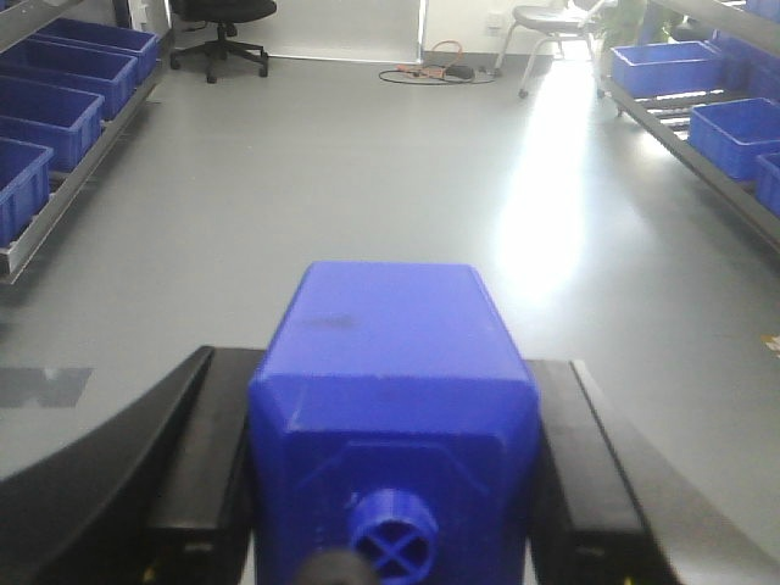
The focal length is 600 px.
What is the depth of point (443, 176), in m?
2.600
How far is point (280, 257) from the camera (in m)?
2.007
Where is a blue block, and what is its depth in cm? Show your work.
Pixel: (394, 396)
Edges: (250, 423), (539, 423)
Size in the image = 539 - 250 = 289 px
Real size ≈ 4.2 cm
Depth = focal length × real size / size in the image = 600 × 4.2 / 289 = 8.7 cm
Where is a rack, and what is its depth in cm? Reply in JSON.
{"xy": [662, 116], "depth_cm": 282.8}
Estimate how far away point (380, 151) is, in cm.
278.8
